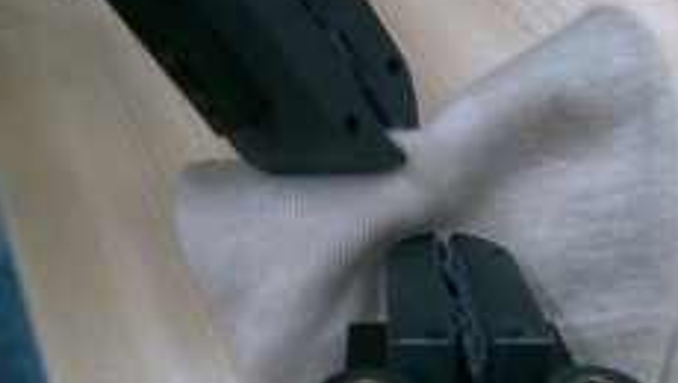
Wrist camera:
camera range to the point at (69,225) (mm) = 164
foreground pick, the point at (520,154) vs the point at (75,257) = point at (520,154)
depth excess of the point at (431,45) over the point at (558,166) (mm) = 70
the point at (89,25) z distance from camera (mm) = 199
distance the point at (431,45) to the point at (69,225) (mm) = 100
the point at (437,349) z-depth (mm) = 65
